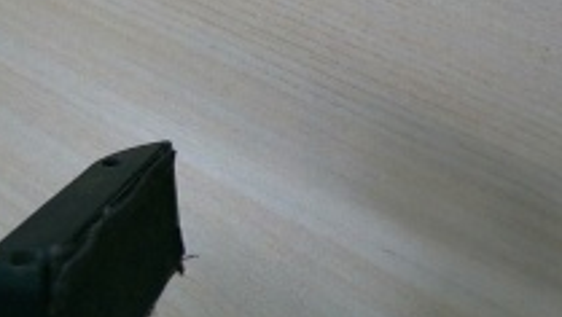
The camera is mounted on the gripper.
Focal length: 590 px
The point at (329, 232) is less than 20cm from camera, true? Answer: yes
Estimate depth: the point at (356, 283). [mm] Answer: roughly 145mm
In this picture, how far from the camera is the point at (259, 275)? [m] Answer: roughly 0.154m
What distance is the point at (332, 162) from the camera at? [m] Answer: roughly 0.147m
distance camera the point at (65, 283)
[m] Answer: roughly 0.067m
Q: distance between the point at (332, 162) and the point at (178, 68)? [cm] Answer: roughly 5.0cm
